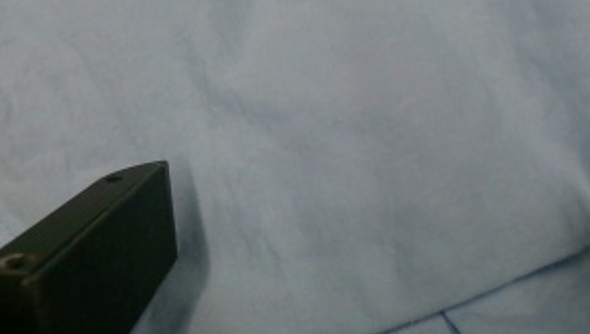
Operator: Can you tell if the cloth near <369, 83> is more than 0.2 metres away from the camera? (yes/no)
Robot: no
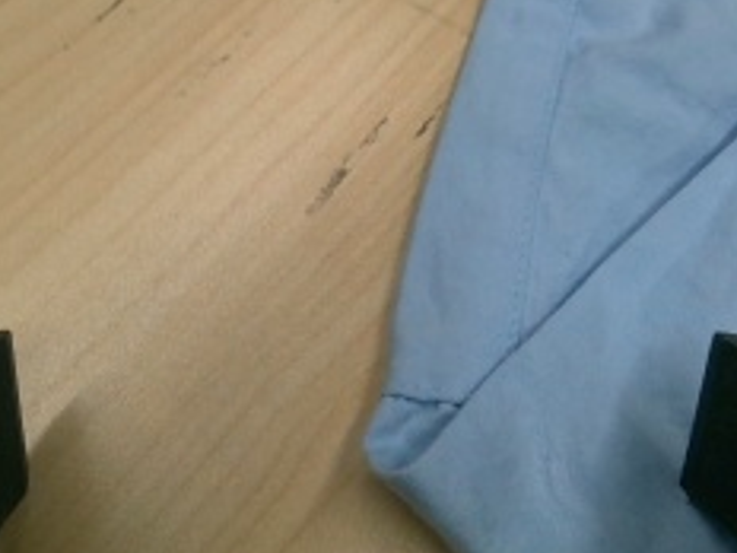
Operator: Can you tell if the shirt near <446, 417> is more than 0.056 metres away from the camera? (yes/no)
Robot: yes
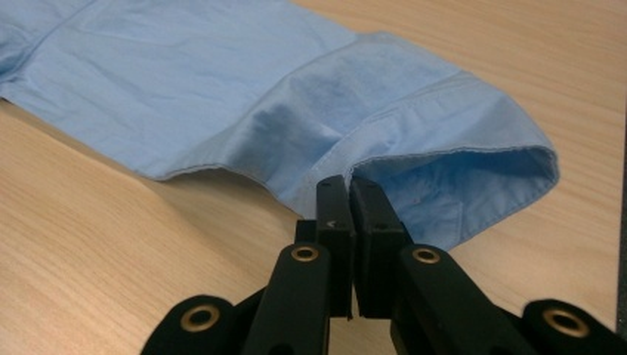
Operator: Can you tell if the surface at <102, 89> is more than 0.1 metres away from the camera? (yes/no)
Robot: yes
